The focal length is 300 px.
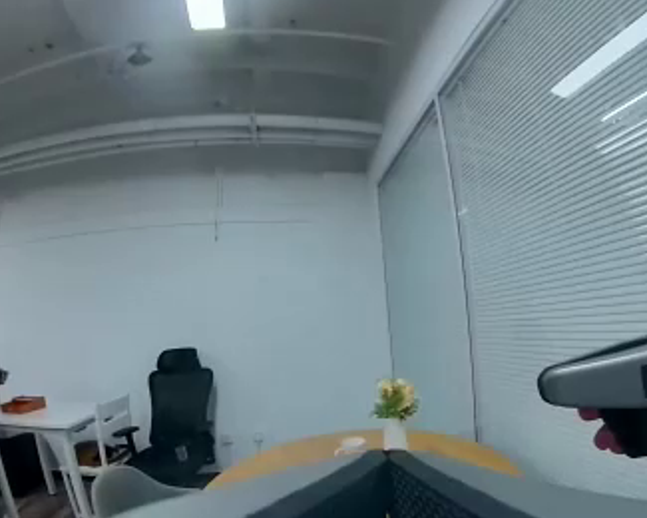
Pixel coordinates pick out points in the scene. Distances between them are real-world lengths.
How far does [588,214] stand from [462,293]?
2.294ft

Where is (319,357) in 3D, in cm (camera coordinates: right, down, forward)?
(-4.9, 81.9, 243.3)

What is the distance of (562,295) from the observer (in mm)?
745

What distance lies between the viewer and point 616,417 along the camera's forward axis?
0.398 ft

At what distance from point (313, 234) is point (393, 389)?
6.547 ft

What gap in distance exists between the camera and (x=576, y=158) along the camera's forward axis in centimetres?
70.3

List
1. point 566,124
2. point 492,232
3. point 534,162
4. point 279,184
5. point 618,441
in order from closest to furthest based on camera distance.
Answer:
point 618,441 < point 566,124 < point 534,162 < point 492,232 < point 279,184

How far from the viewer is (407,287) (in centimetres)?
200.1

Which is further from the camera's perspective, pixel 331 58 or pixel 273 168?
pixel 273 168

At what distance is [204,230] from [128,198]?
84.0 cm

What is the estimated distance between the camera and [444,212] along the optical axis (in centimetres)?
148.4

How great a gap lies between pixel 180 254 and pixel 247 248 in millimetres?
598

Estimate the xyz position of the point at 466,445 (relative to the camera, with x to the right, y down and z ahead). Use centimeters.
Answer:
(53.4, 71.5, 92.5)

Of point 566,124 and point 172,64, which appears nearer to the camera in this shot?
point 566,124

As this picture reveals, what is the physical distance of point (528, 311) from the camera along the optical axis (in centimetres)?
88.7

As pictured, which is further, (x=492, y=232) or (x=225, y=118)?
(x=225, y=118)

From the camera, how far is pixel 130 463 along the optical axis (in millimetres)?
1618

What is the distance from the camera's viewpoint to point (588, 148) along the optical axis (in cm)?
65.8

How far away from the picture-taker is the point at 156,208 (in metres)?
2.683

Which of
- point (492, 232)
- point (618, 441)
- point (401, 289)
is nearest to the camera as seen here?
point (618, 441)

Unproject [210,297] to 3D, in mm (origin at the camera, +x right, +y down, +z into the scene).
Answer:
(-965, 311, 2525)

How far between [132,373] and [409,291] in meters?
2.383

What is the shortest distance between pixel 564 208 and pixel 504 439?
923 millimetres
